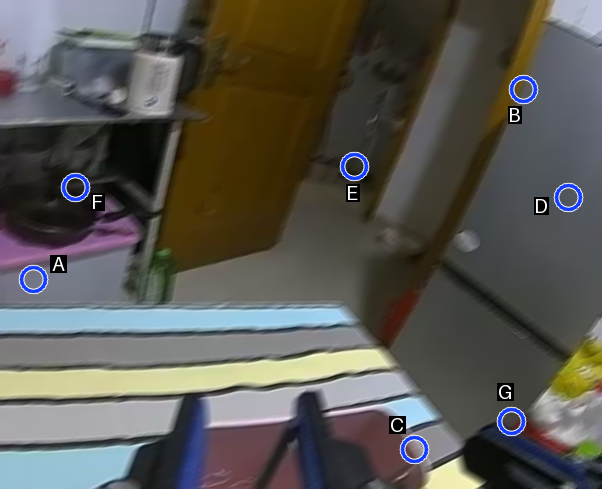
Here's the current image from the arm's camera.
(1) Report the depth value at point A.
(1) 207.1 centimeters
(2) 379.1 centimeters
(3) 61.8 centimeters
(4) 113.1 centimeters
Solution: 4
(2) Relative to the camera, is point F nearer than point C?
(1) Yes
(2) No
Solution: 2
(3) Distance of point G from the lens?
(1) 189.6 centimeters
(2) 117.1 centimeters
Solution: 2
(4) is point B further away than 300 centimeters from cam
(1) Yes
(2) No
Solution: 2
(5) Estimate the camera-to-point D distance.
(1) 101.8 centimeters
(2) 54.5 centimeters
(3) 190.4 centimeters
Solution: 1
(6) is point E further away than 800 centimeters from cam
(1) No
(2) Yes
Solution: 1
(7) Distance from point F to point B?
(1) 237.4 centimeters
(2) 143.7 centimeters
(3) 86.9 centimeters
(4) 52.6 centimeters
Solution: 2
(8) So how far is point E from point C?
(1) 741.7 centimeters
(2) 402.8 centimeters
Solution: 2
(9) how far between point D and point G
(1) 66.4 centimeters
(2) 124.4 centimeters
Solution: 1
